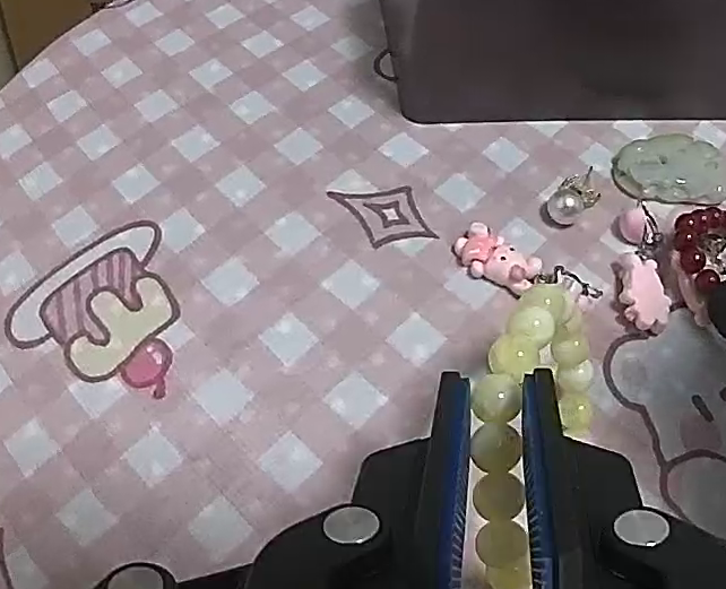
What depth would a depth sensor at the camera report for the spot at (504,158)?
0.224 metres
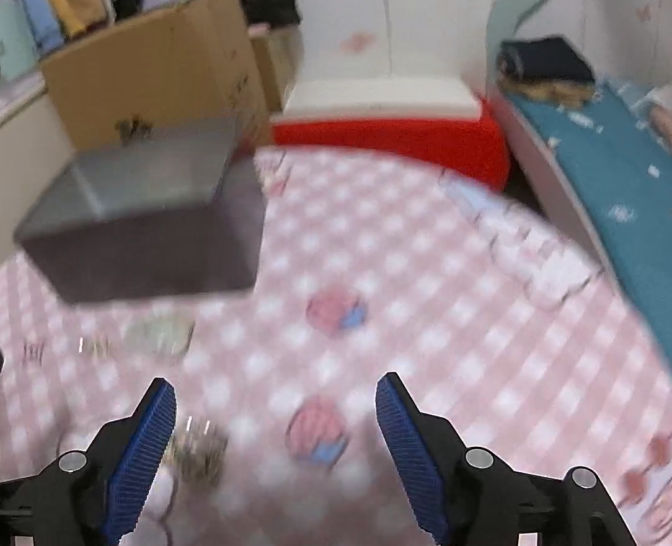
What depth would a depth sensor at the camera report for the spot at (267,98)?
1.120 metres
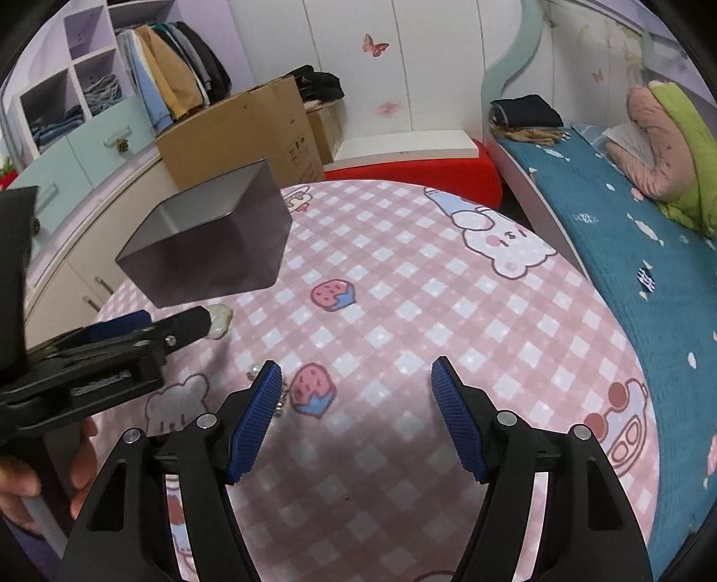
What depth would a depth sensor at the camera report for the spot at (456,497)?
0.092 metres
